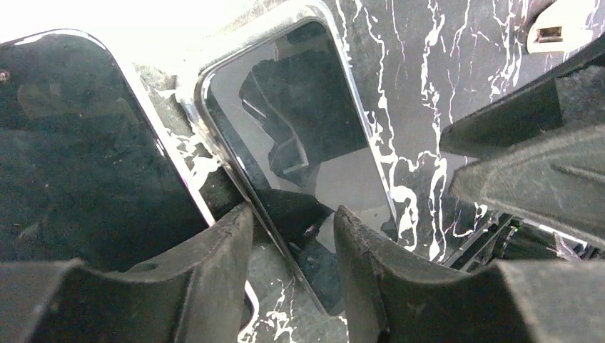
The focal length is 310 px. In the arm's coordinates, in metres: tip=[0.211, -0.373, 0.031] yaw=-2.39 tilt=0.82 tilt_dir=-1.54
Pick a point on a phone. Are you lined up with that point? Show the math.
Phone: pixel (307, 122)
Spot straight below the gripper: (292, 211)
Gap right in the picture: about 0.008 m
Gap up in the picture: about 0.042 m
Picture right, in the arm's axes = (cos(yaw), sin(yaw)) = (cos(-2.39), sin(-2.39)) = (-0.731, -0.683)
Picture up, in the arm's axes = (-sin(yaw), cos(yaw)) = (0.683, -0.731)
Move = gap right * picture right + gap up * picture up = 0.008 * (-0.731, -0.683) + 0.042 * (0.683, -0.731) = (0.023, -0.036) m
New position = tip + move = (0.211, -0.373) + (0.023, -0.036) = (0.234, -0.409) m
Length of the move = sqrt(0.023^2 + (-0.036)^2) = 0.043 m
Lined up (within 0.02 m)? 0.043 >= 0.02, so no
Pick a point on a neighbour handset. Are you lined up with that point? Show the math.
Neighbour handset: pixel (71, 143)
Spot straight below the gripper: (292, 211)
Gap right in the picture: about -0.081 m
Gap up in the picture: about 0.042 m
Picture right, in the arm's axes = (cos(yaw), sin(yaw)) = (cos(-2.39), sin(-2.39)) = (-0.731, -0.683)
Picture up, in the arm's axes = (-sin(yaw), cos(yaw)) = (0.683, -0.731)
Move = gap right * picture right + gap up * picture up = -0.081 * (-0.731, -0.683) + 0.042 * (0.683, -0.731) = (0.088, 0.025) m
New position = tip + move = (0.211, -0.373) + (0.088, 0.025) = (0.299, -0.348) m
Length of the move = sqrt(0.088^2 + 0.025^2) = 0.091 m
Lined up (within 0.02 m)? 0.091 >= 0.02, so no
